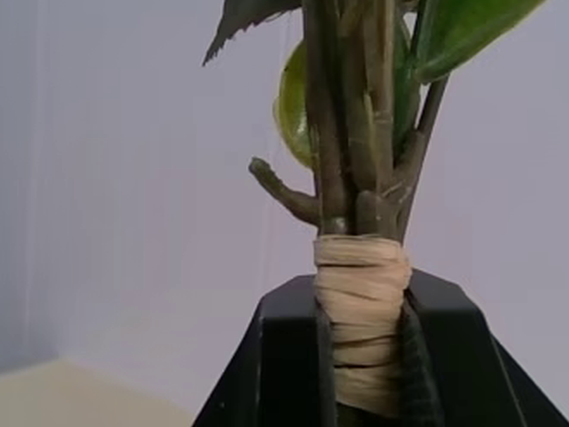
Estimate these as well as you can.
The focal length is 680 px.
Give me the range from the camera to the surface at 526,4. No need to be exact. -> 93 millimetres
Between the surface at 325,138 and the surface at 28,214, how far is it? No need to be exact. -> 846 millimetres
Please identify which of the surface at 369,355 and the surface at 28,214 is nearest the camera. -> the surface at 369,355
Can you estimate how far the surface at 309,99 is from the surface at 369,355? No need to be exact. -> 34 millimetres
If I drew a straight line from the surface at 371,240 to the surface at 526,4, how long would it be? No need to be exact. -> 40 millimetres
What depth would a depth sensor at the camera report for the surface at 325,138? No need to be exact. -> 88 millimetres
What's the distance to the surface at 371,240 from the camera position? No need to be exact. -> 84 millimetres
